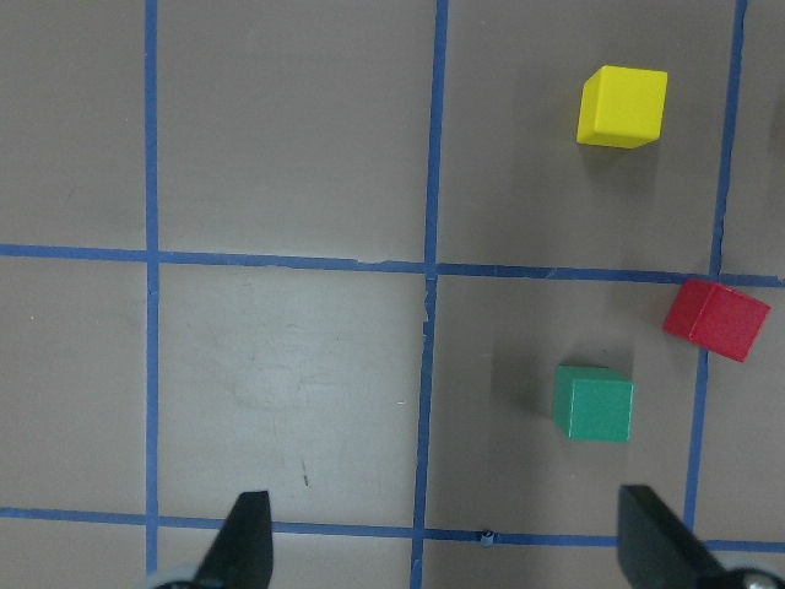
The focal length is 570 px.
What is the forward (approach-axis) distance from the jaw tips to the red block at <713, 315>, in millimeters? 286
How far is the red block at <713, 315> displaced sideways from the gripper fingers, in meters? 0.232 right
